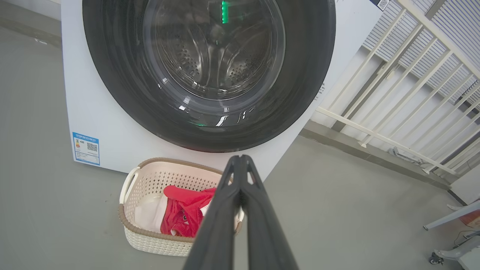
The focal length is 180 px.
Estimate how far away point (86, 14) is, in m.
0.307
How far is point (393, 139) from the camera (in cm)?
167.3
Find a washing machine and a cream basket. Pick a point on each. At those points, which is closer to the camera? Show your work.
Washing machine: at (200, 76), depth ≈ 47.0 cm
Cream basket: at (159, 173), depth ≈ 54.2 cm
Depths: 47.0 < 54.2
Answer: washing machine
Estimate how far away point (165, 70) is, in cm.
43.2
